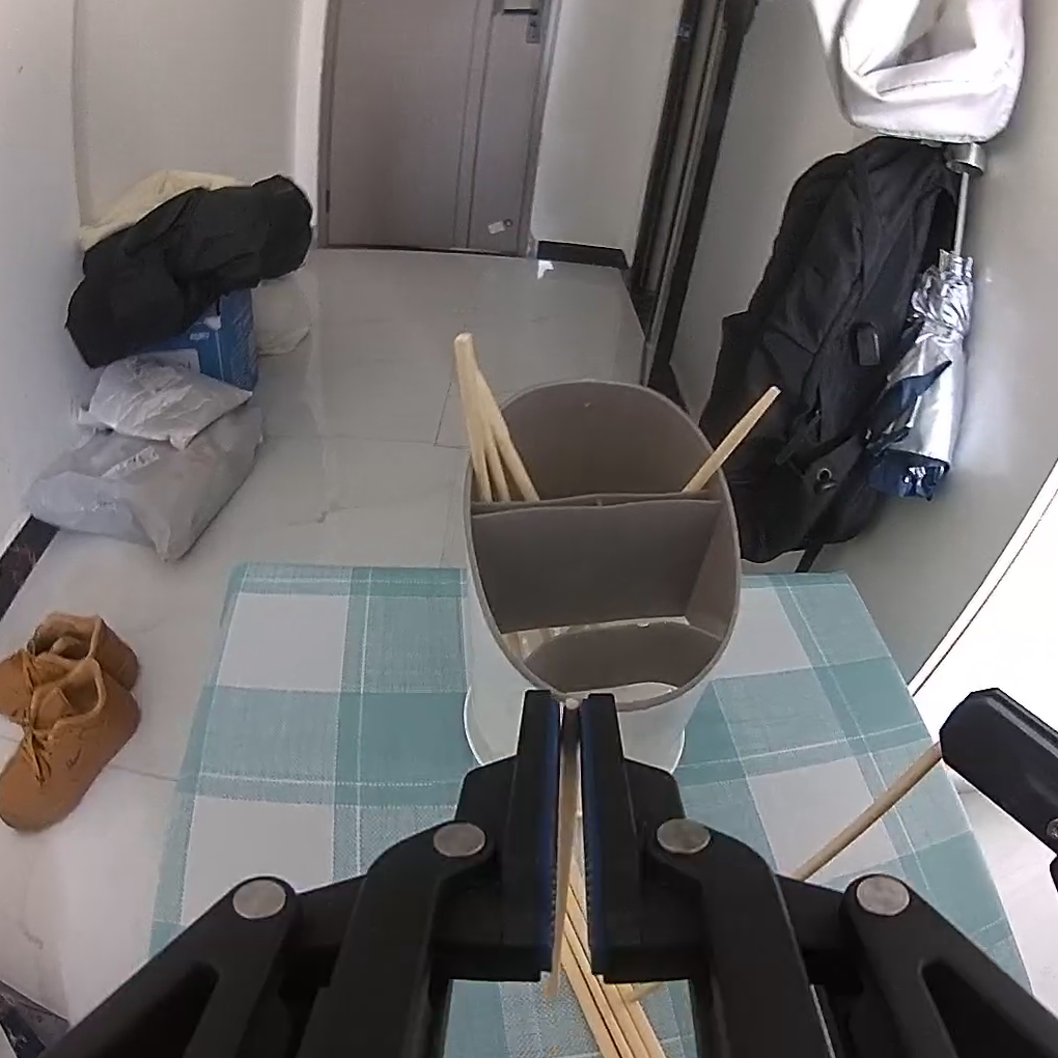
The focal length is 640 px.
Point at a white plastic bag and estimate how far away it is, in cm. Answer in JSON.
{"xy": [142, 395], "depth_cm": 98.8}
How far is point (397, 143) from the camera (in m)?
2.027
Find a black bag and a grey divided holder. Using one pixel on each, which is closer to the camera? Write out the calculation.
Black bag: at (823, 330), depth: about 50.2 cm
Grey divided holder: at (609, 583), depth: about 28.2 cm
Comparison: 28.2 < 50.2
Closer to the camera: grey divided holder
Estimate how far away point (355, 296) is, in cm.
188.0
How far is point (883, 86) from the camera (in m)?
0.364
